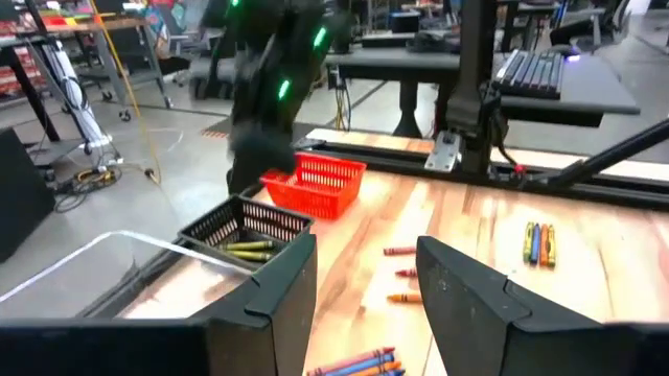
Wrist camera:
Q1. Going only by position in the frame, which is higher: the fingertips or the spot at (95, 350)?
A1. The fingertips

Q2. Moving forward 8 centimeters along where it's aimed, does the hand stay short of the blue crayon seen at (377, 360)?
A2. Yes

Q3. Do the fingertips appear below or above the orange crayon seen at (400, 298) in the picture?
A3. Above

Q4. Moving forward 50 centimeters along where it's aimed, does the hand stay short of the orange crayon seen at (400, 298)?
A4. No

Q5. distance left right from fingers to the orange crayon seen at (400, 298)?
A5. Right by 0.064 meters

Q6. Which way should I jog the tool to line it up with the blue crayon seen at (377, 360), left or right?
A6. Right

